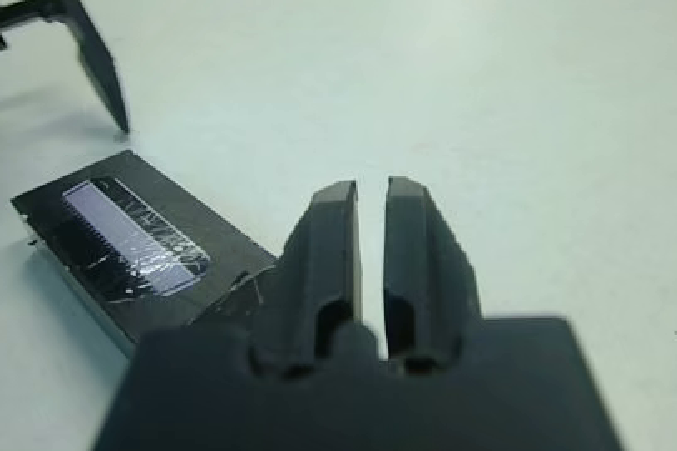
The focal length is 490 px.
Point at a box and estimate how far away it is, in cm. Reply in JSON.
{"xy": [143, 250], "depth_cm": 19.7}
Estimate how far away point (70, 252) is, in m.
0.19
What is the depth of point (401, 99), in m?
0.33
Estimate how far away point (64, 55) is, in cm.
33.9
